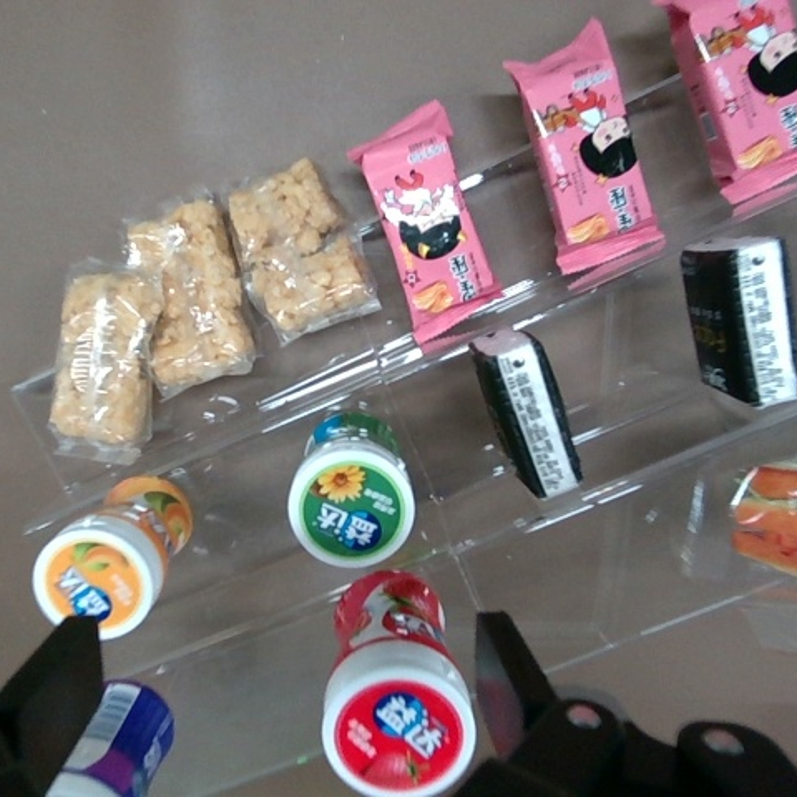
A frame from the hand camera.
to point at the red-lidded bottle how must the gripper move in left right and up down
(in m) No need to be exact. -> 0.03 to the right, then 0.06 down
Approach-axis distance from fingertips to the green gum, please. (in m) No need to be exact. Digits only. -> 0.12
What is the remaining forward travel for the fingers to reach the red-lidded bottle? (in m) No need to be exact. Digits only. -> 0.06
